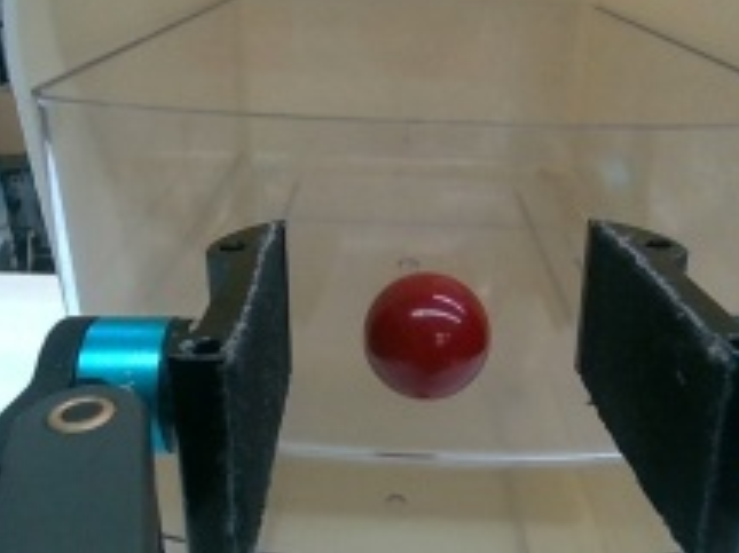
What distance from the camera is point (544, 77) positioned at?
0.841 feet

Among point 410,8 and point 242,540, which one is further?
point 410,8

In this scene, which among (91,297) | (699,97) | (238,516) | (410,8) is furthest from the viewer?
(410,8)

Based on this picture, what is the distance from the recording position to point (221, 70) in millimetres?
232

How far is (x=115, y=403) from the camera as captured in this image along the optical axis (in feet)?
0.225

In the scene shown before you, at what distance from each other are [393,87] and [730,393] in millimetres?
204

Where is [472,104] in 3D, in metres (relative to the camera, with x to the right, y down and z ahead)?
(0.036, -0.061, 0.262)

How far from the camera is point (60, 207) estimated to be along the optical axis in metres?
0.120

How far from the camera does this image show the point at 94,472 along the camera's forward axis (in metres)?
0.059

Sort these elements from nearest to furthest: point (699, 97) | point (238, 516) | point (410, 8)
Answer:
point (238, 516) < point (699, 97) < point (410, 8)

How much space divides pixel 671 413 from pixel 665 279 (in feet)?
0.050

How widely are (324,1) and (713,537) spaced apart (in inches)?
8.47

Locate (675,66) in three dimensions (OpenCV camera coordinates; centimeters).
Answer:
(7.1, -4.9, 17.3)

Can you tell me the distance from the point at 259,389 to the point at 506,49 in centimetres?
20.0

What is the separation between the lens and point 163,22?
0.175 m

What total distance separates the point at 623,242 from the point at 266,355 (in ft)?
0.154

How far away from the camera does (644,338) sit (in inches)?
3.56

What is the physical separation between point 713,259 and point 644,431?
0.108 feet

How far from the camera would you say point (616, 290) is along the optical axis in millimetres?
97

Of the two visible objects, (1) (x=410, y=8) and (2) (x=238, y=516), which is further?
(1) (x=410, y=8)

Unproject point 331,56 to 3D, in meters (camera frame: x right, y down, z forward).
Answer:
(-0.013, -0.076, 0.257)

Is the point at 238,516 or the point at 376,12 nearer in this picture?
the point at 238,516

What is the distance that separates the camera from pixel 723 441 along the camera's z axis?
0.075 m
